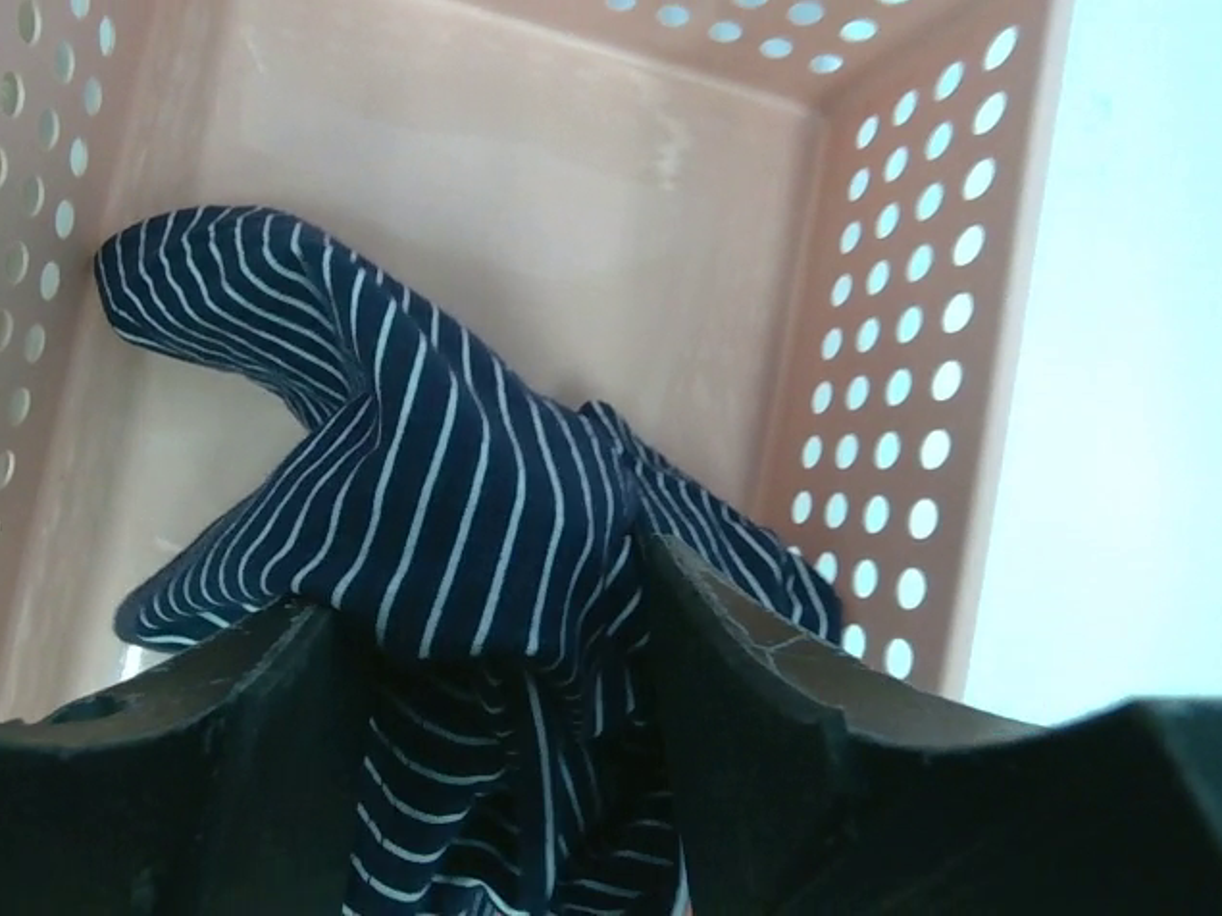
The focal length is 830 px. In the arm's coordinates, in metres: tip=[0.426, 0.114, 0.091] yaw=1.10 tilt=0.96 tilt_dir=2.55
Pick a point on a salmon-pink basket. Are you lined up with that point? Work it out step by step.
Salmon-pink basket: pixel (699, 185)
Going straight down, the gripper lands at: (514, 550)
Error right in the picture: about 0.065 m
Error up in the picture: about 0.101 m
Picture right, in the arm's axes = (cos(yaw), sin(yaw)) = (cos(1.10), sin(1.10)) = (0.454, 0.891)
Picture up, in the arm's axes = (-sin(yaw), cos(yaw)) = (-0.891, 0.454)
Move = error right * picture right + error up * picture up = 0.065 * (0.454, 0.891) + 0.101 * (-0.891, 0.454) = (-0.060, 0.104) m
Target = tip + move = (0.426, 0.114) + (-0.060, 0.104) = (0.366, 0.218) m
Length of the move = sqrt((-0.060)^2 + 0.104^2) = 0.120 m
Lined up (within 0.02 m)? 0.120 >= 0.02, so no
